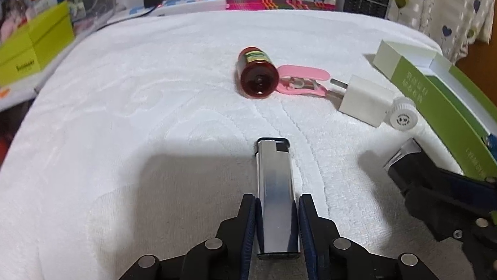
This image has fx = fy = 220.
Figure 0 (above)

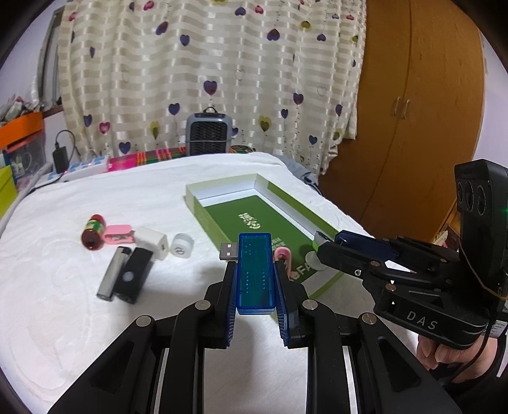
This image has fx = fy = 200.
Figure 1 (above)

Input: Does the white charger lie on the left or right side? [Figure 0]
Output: right
